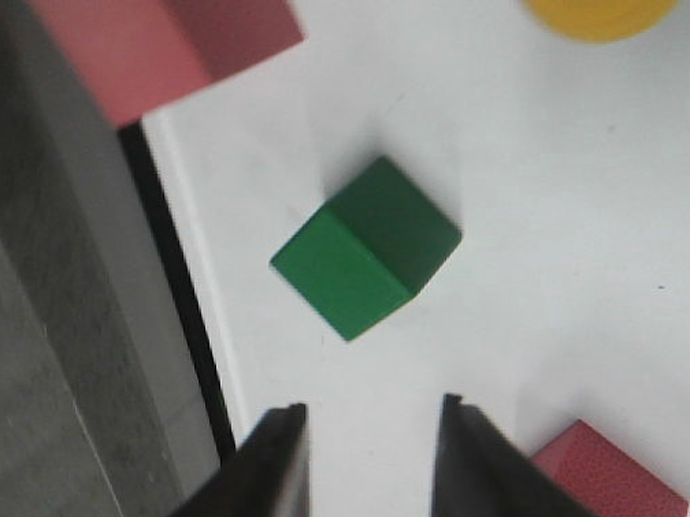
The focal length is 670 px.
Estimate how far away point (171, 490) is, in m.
0.418
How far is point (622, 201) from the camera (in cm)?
23.3
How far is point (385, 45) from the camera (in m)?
0.244
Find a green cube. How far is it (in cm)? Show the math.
Position in the image: (375, 242)
Edge pixels: (313, 305), (423, 195)
Span in the image = √((423 - 313)² + (305 - 195)²) = 156 px
True span ≈ 6.1 cm
Distance = focal length × true span / span in the image = 670 × 6.1 / 156 = 26.2 cm
